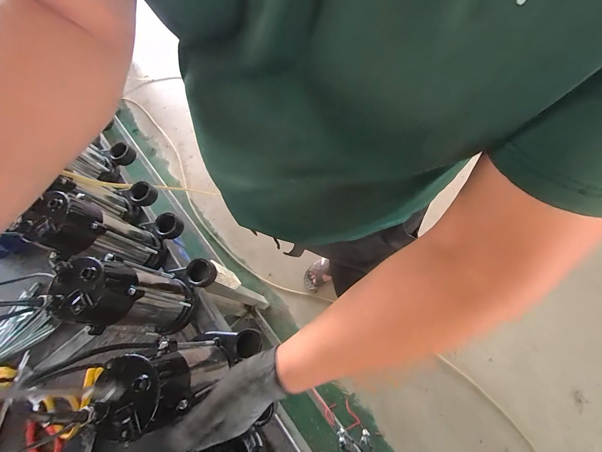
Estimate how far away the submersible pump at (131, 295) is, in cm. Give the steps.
Opposite edges: (47, 290), (195, 308)
Real size ~ 25.7 cm
Size in the image = sqrt((195 - 47)**2 + (308 - 290)**2) = 149 px
Focal length ~ 270 px
Distance from the camera = focal length * real size / size in the image = 270 * 25.7 / 149 = 46.6 cm
